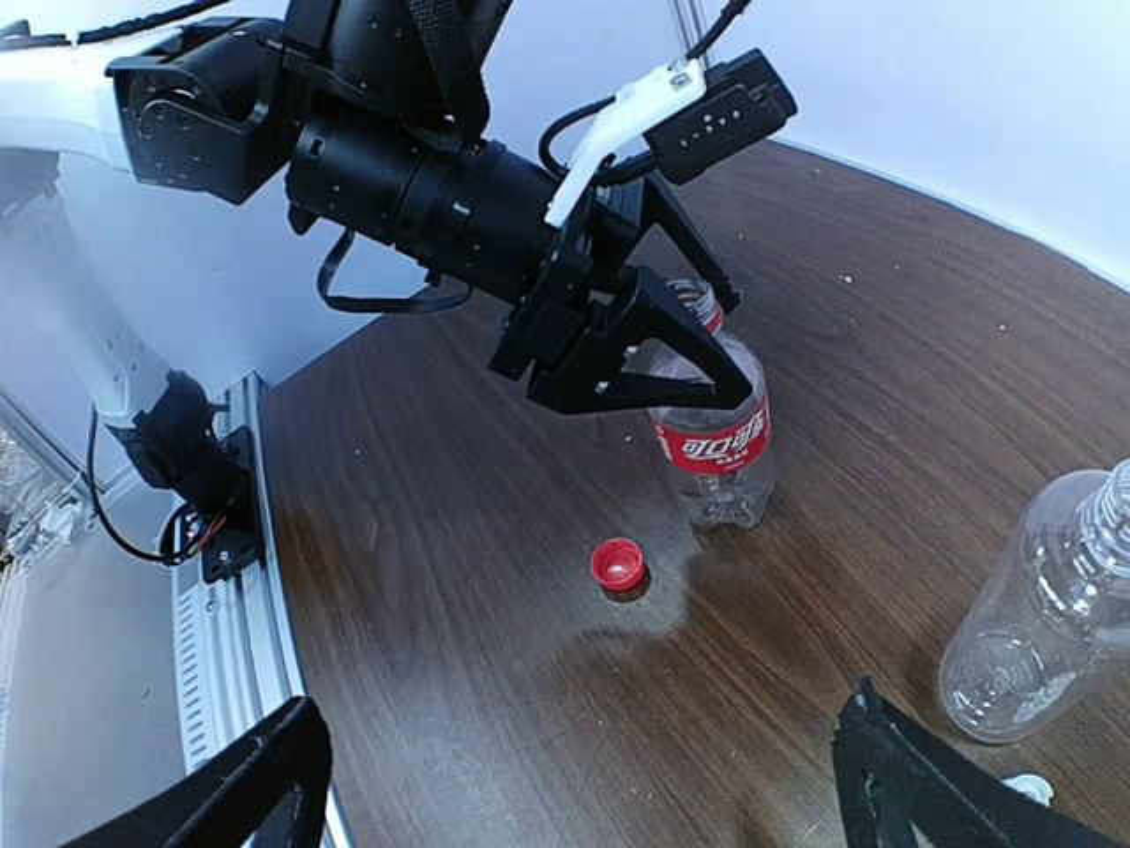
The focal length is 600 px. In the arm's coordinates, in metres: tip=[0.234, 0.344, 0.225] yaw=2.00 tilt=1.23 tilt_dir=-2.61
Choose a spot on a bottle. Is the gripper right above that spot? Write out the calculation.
Bottle: pixel (1042, 640)
Where the gripper would land: (718, 838)
Gap right in the image ≈ 0.128 m
Gap up in the image ≈ 0.026 m
Image right, in the arm's axes = (cos(yaw), sin(yaw)) = (cos(2.00), sin(2.00)) = (-0.416, 0.909)
Image up, in the arm's axes = (-sin(yaw), cos(yaw)) = (-0.909, -0.416)
Move = gap right × image right + gap up × image up = 0.128 × (-0.416, 0.909) + 0.026 × (-0.909, -0.416) = (-0.077, 0.106) m
New position = tip + move = (0.234, 0.344) + (-0.077, 0.106) = (0.157, 0.450) m
Length of the move = √((-0.077)² + 0.106²) = 0.131 m
Lined up (within 0.02 m)? 0.131 ≥ 0.02, so no
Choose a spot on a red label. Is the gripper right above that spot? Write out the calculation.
Red label: pixel (724, 451)
Where the gripper would land: (718, 838)
Gap right in the image ≈ 0.036 m
Gap up in the image ≈ 0.167 m
Image right, in the arm's axes = (cos(yaw), sin(yaw)) = (cos(2.00), sin(2.00)) = (-0.416, 0.909)
Image up, in the arm's axes = (-sin(yaw), cos(yaw)) = (-0.909, -0.416)
Move = gap right × image right + gap up × image up = 0.036 × (-0.416, 0.909) + 0.167 × (-0.909, -0.416) = (-0.167, -0.037) m
New position = tip + move = (0.234, 0.344) + (-0.167, -0.037) = (0.067, 0.307) m
Length of the move = √((-0.167)² + (-0.037)²) = 0.171 m
Lined up (within 0.02 m)? 0.171 ≥ 0.02, so no
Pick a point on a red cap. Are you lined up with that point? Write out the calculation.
Red cap: pixel (618, 560)
Where the gripper would land: (718, 838)
Gap right in the image ≈ -0.036 m
Gap up in the image ≈ 0.163 m
Image right, in the arm's axes = (cos(yaw), sin(yaw)) = (cos(2.00), sin(2.00)) = (-0.416, 0.909)
Image up, in the arm's axes = (-sin(yaw), cos(yaw)) = (-0.909, -0.416)
Move = gap right × image right + gap up × image up = -0.036 × (-0.416, 0.909) + 0.163 × (-0.909, -0.416) = (-0.133, -0.101) m
New position = tip + move = (0.234, 0.344) + (-0.133, -0.101) = (0.101, 0.243) m
Length of the move = √((-0.133)² + (-0.101)²) = 0.167 m
Lined up (within 0.02 m)? 0.167 ≥ 0.02, so no
